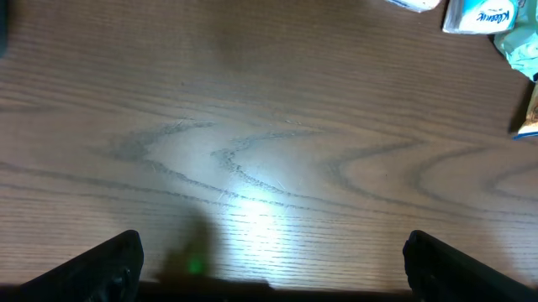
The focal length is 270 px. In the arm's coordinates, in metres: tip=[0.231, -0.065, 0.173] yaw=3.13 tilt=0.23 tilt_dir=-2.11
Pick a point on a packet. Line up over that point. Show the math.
Packet: at (475, 17)
Spot straight below the gripper: (248, 137)
Gap right in the image ≈ 0.193 m
Gap up in the image ≈ 0.110 m
Image right, in the arm's axes = (cos(yaw), sin(yaw)) = (cos(3.13), sin(3.13)) = (-1.000, 0.012)
Image up, in the arm's axes = (-sin(yaw), cos(yaw)) = (-0.012, -1.000)
Move = gap right * image right + gap up * image up = 0.193 * (-1.000, 0.012) + 0.110 * (-0.012, -1.000) = (-0.194, -0.108) m
Goal = tip + move = (0.231, -0.065) + (-0.194, -0.108) = (0.037, -0.173) m
Length of the move = sqrt((-0.194)^2 + (-0.108)^2) = 0.222 m
Lined up before the move (within 0.02 m)? 0.222 >= 0.02, so no
